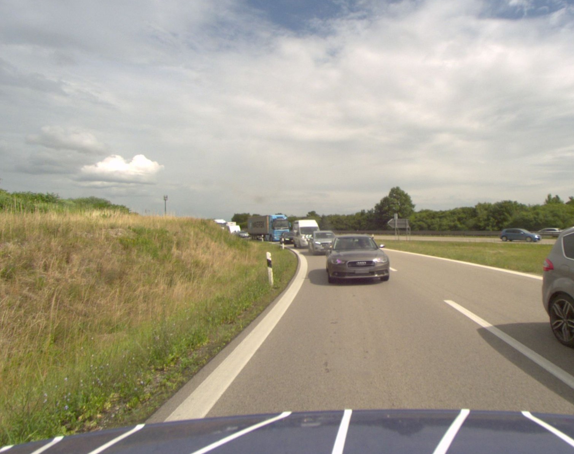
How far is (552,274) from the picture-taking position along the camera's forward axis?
13.2 ft

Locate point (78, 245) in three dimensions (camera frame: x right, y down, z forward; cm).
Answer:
(-575, 55, 1119)

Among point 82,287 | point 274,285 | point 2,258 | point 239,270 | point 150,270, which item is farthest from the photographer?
point 239,270

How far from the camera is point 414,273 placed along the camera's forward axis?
1227 centimetres

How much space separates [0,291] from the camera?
7676 mm

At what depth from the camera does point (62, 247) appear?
10.8 m

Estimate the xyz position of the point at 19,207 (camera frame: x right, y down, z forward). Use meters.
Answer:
(-14.58, -1.05, 22.77)

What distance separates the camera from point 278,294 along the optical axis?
9.98 meters

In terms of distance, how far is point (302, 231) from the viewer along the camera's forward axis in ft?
109

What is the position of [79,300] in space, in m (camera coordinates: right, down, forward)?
(-4.43, 1.63, 8.61)

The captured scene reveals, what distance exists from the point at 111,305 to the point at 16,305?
1854 millimetres

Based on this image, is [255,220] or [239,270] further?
[255,220]

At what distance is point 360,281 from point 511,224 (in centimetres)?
6239

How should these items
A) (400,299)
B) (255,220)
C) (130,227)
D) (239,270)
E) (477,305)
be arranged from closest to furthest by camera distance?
1. (477,305)
2. (400,299)
3. (130,227)
4. (239,270)
5. (255,220)

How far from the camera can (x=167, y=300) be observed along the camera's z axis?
10.6 meters

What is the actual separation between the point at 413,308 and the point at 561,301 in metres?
3.36

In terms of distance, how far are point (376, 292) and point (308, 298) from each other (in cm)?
193

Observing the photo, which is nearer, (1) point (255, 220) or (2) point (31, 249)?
(2) point (31, 249)

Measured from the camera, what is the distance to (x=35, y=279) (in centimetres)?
869

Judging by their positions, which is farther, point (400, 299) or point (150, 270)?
point (150, 270)

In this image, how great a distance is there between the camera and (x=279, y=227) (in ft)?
167

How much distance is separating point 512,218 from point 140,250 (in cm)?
6776

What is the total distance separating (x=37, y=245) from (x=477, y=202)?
7541cm
